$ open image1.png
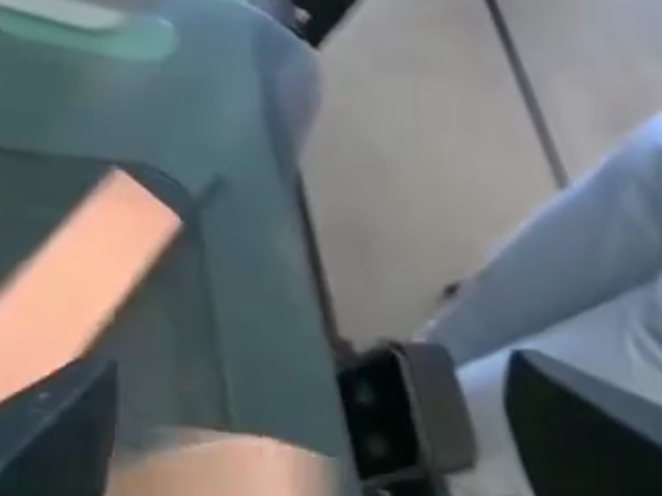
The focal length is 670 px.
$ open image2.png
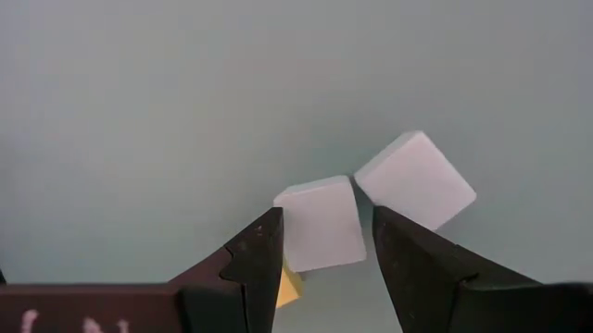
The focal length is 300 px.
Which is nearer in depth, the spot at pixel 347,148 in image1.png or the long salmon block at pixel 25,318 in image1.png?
The long salmon block at pixel 25,318 in image1.png
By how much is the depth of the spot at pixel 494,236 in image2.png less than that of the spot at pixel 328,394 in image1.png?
11.4 centimetres
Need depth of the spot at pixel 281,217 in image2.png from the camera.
~9.4 centimetres
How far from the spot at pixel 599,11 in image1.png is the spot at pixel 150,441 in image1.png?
~279.6 centimetres
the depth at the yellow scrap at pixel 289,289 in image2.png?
~12.6 centimetres
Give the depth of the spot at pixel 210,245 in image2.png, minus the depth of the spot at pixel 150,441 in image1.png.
-5.9 centimetres
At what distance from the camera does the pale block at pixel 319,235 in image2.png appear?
~11.1 centimetres
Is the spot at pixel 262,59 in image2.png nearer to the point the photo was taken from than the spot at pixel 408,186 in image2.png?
No
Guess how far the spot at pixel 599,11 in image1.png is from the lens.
~262.4 centimetres
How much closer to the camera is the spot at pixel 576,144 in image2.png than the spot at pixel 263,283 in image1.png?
12.5 centimetres
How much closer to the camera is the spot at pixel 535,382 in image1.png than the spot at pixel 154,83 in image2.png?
3.8 centimetres
